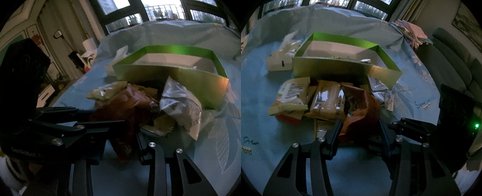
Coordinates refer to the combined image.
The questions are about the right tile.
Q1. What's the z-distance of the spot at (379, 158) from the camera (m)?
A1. about 0.14 m

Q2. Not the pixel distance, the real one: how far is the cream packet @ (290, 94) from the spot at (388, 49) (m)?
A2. about 0.62 m

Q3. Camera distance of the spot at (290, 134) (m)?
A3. about 0.11 m

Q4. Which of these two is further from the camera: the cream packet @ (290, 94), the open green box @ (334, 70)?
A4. the open green box

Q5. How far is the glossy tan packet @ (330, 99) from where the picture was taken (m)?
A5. about 0.15 m

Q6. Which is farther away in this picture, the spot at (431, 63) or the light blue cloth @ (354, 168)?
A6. the spot at (431, 63)

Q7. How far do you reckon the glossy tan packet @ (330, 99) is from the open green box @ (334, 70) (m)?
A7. about 0.07 m

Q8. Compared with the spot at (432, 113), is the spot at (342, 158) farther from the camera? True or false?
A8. false

